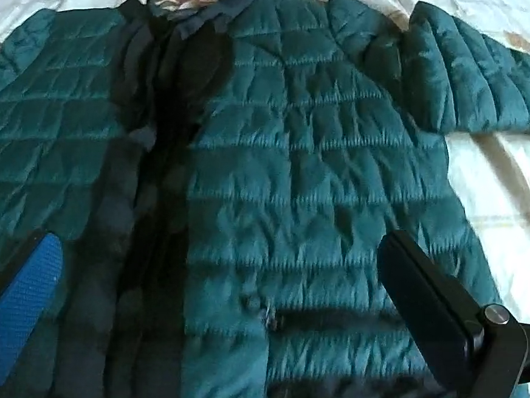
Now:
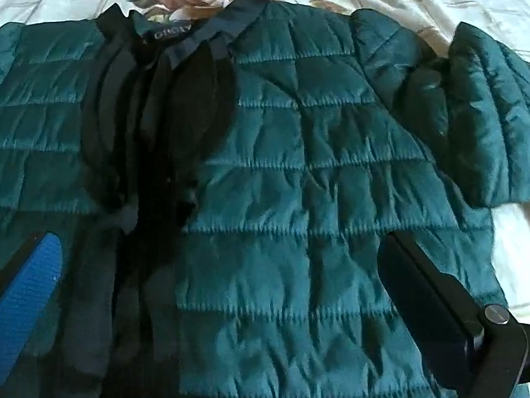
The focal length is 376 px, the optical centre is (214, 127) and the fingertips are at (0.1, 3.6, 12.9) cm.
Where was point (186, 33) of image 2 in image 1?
[194, 14]
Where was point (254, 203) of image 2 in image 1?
[246, 126]
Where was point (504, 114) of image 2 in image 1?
[449, 62]
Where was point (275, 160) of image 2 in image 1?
[264, 100]
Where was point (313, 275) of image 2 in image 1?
[294, 173]
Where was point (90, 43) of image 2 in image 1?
[114, 23]
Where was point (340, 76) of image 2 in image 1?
[316, 43]
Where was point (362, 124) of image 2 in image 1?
[332, 74]
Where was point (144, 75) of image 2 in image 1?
[161, 43]
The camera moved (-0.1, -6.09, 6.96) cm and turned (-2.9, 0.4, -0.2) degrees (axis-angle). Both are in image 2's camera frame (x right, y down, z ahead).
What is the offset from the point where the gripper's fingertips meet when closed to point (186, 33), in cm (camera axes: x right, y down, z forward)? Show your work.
Same point in image 1: (194, 14)
Lens distortion: small
Without the rotation = (194, 14) rotated by (2.9, -0.4, 0.2) degrees = (191, -7)
Parallax in y = -7 − 33 = -40 px
Pixels from centre = -7 − 127 = -134 px
Depth = (focal length × move down − pixels from centre × move ahead) / parallax = (376 × (-6.09) − (-134) × 6.96) / (-40) = (-2289.84 − (-932.64)) / (-40) = -1357.2 / (-40) = 33.9 cm
Right of the camera ≈ -2.5 cm
Down from the camera ≈ -8.7 cm
Offset = (right, down, depth) − fingertips = (-2.5, -8.7, 33.9) − (0.1, 3.6, 12.9) = (-2.6, -12.3, 21.0) cm
Would closing now pinch that exact spot? no
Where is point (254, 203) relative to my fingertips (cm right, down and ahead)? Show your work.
Same point in image 1: (246, 126)
Lens distortion: small
Without the rotation = (246, 126) rotated by (2.9, -0.4, 0.2) degrees = (243, 107)
Parallax in y = 107 − 203 = -96 px
Pixels from centre = 107 − 127 = -20 px
Depth = (focal length × move down − pixels from centre × move ahead) / parallax = (376 × (-6.09) − (-20) × 6.96) / (-96) = (-2289.84 − (-139.2)) / (-96) = -2150.64 / (-96) = 22.4 cm
Right of the camera = (x − centre x) × depth / focal length = (254 − 214) × 22.4 / 376 = 2.4 cm
Down from the camera = (y − centre y) × depth / focal length = (203 − 127) × 22.4 / 376 = 4.5 cm
Offset = (right, down, depth) − fingertips = (2.4, 4.5, 22.4) − (0.1, 3.6, 12.9) = (2.3, 0.9, 9.5) cm
Would closing now pinch that exact spot? no
